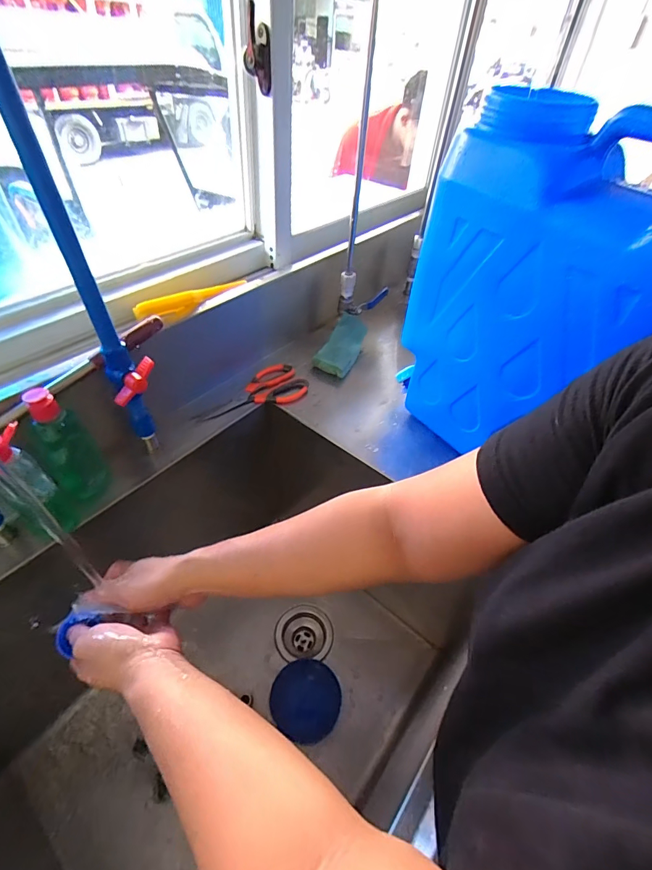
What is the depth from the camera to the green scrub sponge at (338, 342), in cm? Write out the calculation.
Edges: (360, 315), (323, 373)
True size across the line of sight ≈ 13.5 cm
Apparent size = √((360 − 323)² + (373 − 315)²) = 69 px
Focal length ≈ 400 px
Depth = focal length × true size ÷ apparent size = 400 × 13.5 ÷ 69 = 78.3 cm
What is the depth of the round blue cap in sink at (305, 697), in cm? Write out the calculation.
Edges: (305, 659), (305, 746)
True size across the line of sight ≈ 15.6 cm
Apparent size = 746 − 659 = 87 px
Depth = focal length × true size ÷ apparent size = 400 × 15.6 ÷ 87 = 71.7 cm
